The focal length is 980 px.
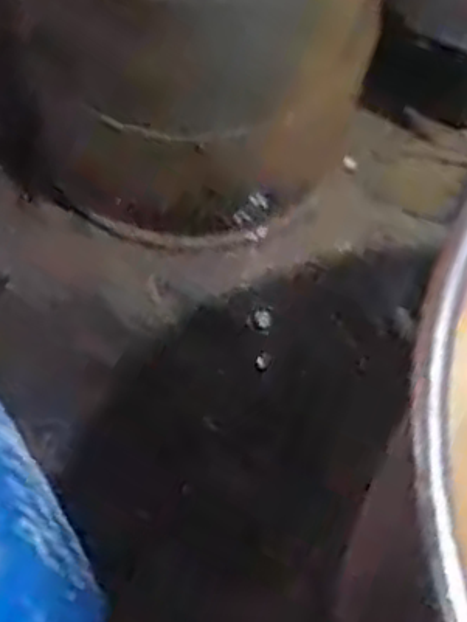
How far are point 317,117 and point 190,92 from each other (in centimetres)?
19.5

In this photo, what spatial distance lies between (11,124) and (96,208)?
195 mm

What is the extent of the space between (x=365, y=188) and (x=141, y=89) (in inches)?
15.70

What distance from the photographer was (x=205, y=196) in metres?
1.460

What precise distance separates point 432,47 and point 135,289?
611 millimetres

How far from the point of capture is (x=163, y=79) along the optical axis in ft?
4.691

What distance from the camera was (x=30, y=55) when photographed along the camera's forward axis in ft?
4.771

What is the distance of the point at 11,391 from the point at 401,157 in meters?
0.764

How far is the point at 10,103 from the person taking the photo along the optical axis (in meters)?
1.526

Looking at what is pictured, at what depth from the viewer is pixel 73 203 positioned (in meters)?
1.600

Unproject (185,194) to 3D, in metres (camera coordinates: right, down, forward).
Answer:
(-0.072, -0.175, 1.464)

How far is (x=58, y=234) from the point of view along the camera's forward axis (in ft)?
5.345

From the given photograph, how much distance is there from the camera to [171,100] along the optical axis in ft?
4.803

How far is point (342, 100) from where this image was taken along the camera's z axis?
1.483 metres

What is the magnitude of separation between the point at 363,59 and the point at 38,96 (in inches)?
20.12

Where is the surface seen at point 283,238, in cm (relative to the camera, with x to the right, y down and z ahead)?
(7.9, -11.8, 157.8)

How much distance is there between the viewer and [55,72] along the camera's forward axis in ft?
4.814

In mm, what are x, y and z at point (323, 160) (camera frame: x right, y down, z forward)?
(142, -238, 1544)
